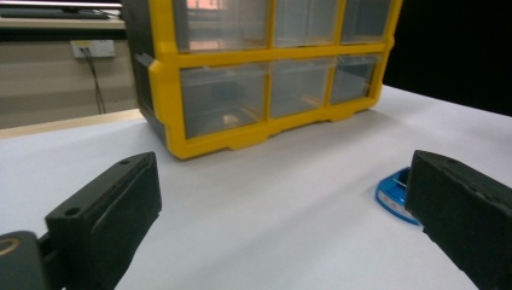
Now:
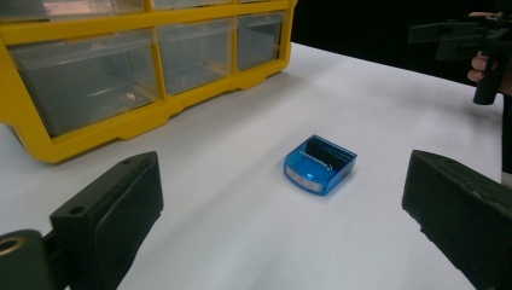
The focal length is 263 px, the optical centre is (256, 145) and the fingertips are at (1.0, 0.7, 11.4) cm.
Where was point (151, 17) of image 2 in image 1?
[271, 53]
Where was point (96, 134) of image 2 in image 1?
[213, 141]
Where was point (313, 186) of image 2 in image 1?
[407, 213]
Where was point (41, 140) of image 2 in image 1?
[179, 139]
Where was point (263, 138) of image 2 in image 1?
[354, 165]
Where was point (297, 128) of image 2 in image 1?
[388, 160]
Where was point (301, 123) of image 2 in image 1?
[391, 156]
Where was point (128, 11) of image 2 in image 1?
[254, 48]
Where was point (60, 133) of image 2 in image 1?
[191, 136]
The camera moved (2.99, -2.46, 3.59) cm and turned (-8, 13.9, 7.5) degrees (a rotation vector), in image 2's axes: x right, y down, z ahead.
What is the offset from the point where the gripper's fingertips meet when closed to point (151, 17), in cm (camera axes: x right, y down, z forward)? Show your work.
Match in image 1: (271, 53)
Lens distortion: small
Corrected for the turn = (271, 53) rotated by (8, -13.9, -7.5) degrees = (190, 10)
Shift in x = 190 - 151 = 39 px
Pixels from centre = 190 - 256 = -66 px
Depth = (focal length * move right - pixels from centre * move ahead) / shift = (263 * 2.99 - (-66) * 3.59) / 39 = (786.37 - (-236.94)) / 39 = 1023.31 / 39 = 26.2 cm
Right of the camera = (x - centre x) * depth / focal length = (151 - 256) * 26.2 / 263 = -10.5 cm
Down from the camera = (y - centre y) * depth / focal length = (17 - 145) * 26.2 / 263 = -12.8 cm
From the fingertips = (right, down, depth) - fingertips = (-10.5, -12.8, 26.2) - (1.0, 0.7, 11.4) = (-11.5, -13.5, 14.8) cm
Would closing now pinch that exact spot? no
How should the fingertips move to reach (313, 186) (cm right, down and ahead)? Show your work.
Match in image 1: (407, 213)
Lens distortion: small
Corrected for the turn = (407, 213) rotated by (8, -13.9, -7.5) degrees = (333, 156)
Shift in y = 156 - 186 = -30 px
Pixels from centre = 156 - 145 = 11 px
Depth = (focal length * move down - pixels from centre * move ahead) / shift = (263 * (-2.46) - 11 * 3.59) / (-30) = (-646.98 - 39.49) / (-30) = -686.47 / (-30) = 22.9 cm
Right of the camera = (x - centre x) * depth / focal length = (313 - 256) * 22.9 / 263 = 5.0 cm
Down from the camera = (y - centre y) * depth / focal length = (186 - 145) * 22.9 / 263 = 3.6 cm
From the fingertips = (right, down, depth) - fingertips = (5.0, 3.6, 22.9) - (1.0, 0.7, 11.4) = (4.0, 2.9, 11.5) cm
Would closing now pinch that exact spot? no
